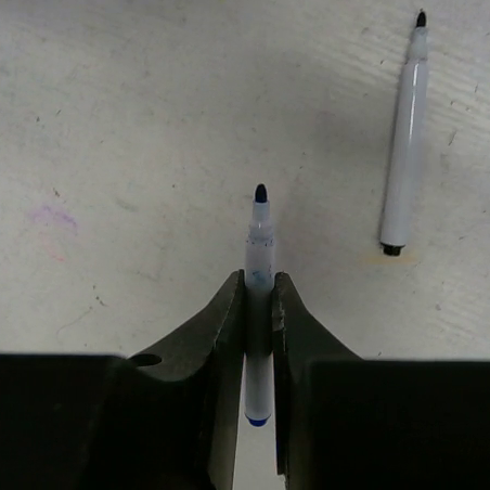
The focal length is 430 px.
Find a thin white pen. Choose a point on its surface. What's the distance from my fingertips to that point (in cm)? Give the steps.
Where the fingertips would meet: pixel (260, 283), depth ≈ 14.9 cm
Thin white pen: pixel (404, 165), depth ≈ 16.0 cm
Forward = object depth - fingertip depth = 16.0 - 14.9 = 1.1 cm
Right of the fingertips ≈ 5.4 cm
Down from the fingertips ≈ -4.3 cm
Total distance = √(forward² + right² + down²) = √(1.1² + 5.4² + (-4.3)²) = 7.0 cm
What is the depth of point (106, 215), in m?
0.198
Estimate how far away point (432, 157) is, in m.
0.162
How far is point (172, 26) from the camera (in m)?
0.169
